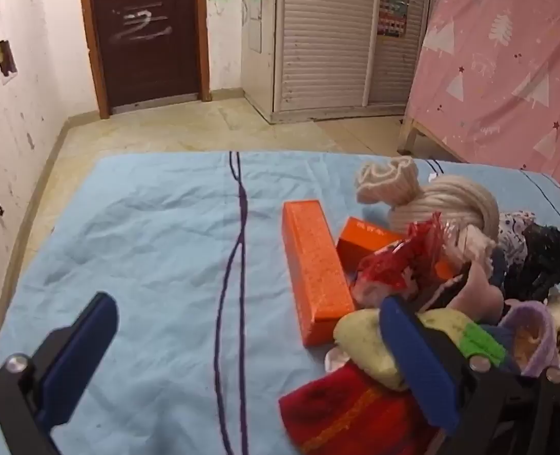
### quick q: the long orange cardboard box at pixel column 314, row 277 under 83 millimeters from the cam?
No.

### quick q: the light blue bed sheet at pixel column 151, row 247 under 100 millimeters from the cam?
No.

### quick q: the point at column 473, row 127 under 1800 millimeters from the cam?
Yes.

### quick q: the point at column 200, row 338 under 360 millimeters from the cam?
Yes.

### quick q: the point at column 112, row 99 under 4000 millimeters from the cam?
Yes.

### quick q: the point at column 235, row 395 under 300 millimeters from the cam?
Yes.

